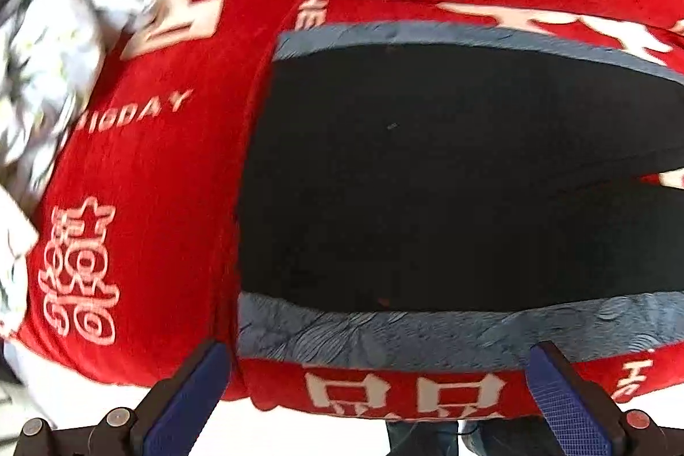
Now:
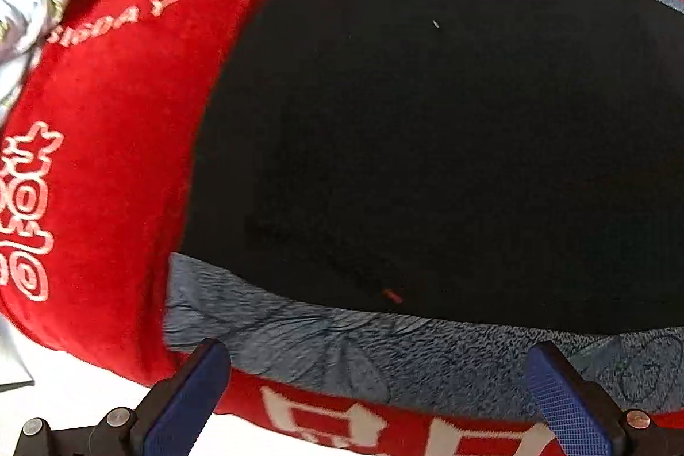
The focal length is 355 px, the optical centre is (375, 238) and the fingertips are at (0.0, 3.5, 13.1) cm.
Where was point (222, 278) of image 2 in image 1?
[277, 302]
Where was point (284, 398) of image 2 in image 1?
[321, 379]
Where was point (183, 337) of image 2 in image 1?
[252, 348]
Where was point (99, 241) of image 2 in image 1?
[165, 290]
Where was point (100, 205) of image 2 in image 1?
[161, 261]
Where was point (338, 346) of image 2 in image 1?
[356, 335]
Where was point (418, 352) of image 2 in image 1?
[401, 332]
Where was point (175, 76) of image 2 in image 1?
[208, 160]
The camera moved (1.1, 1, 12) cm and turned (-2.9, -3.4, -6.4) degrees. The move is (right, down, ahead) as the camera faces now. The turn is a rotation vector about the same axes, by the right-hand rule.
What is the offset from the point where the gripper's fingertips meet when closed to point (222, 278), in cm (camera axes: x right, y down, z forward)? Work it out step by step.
In image 1: (277, 302)
Lens distortion: too large to triangulate
Depth: about 17.8 cm
Right of the camera: about -8.3 cm
Down from the camera: about 2.2 cm
From the fingertips = (right, down, depth) - fingertips = (-8.3, 2.2, 17.8) - (0.0, 3.5, 13.1) = (-8.3, -1.3, 4.7) cm
Would closing now pinch that exact spot? no
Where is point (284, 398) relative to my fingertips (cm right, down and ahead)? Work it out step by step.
In image 1: (321, 379)
Lens distortion: too large to triangulate
Depth: about 19.9 cm
Right of the camera: about -5.6 cm
Down from the camera: about 9.9 cm
From the fingertips = (right, down, depth) - fingertips = (-5.6, 9.9, 19.9) - (0.0, 3.5, 13.1) = (-5.6, 6.4, 6.8) cm
Would closing now pinch that exact spot? no
